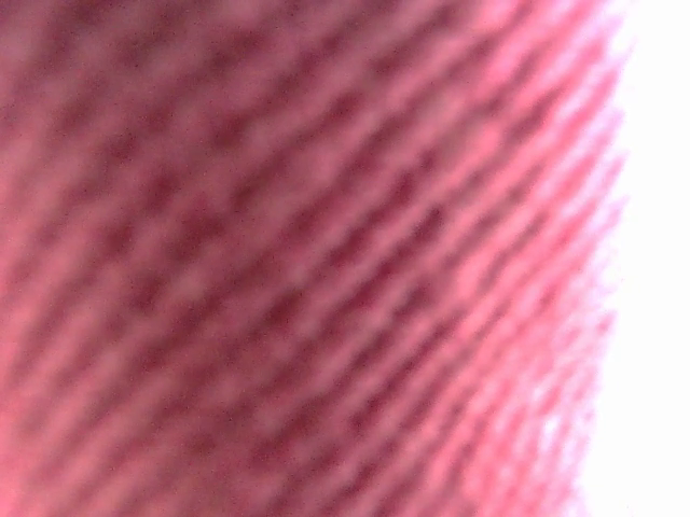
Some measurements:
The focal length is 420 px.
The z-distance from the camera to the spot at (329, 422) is 1.9 centimeters.
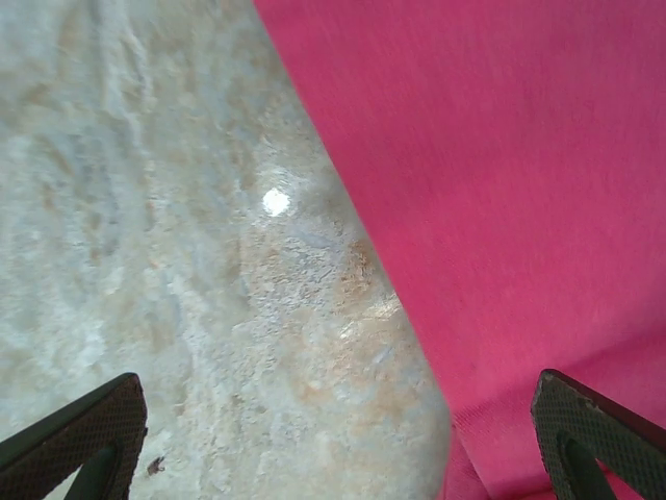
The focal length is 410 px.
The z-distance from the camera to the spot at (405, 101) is 15.4 centimeters.
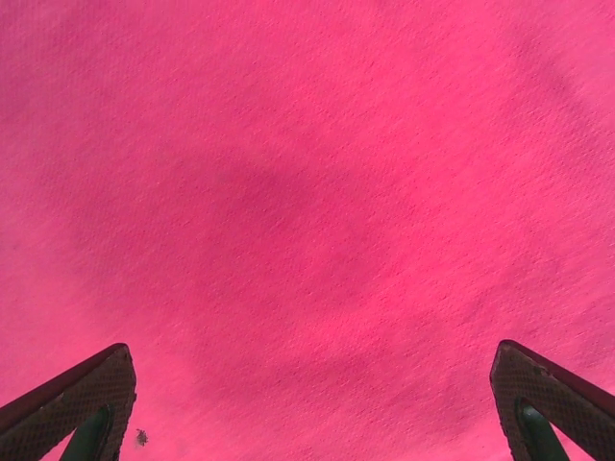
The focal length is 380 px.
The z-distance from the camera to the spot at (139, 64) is 12.2 centimeters.
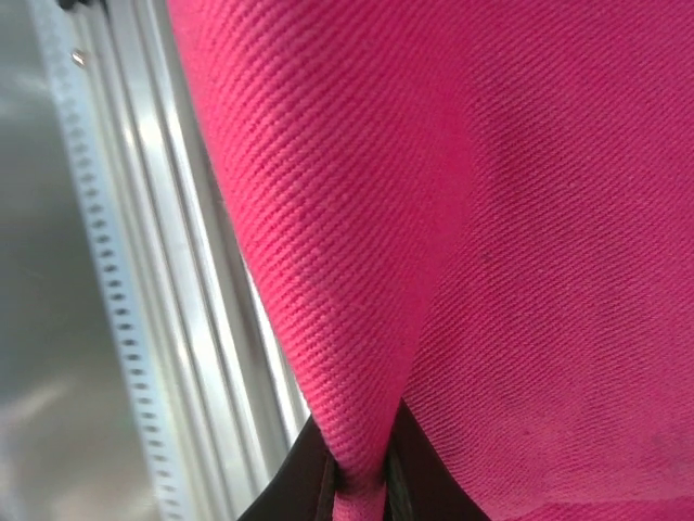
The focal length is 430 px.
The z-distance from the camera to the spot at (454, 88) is 8.7 centimeters.
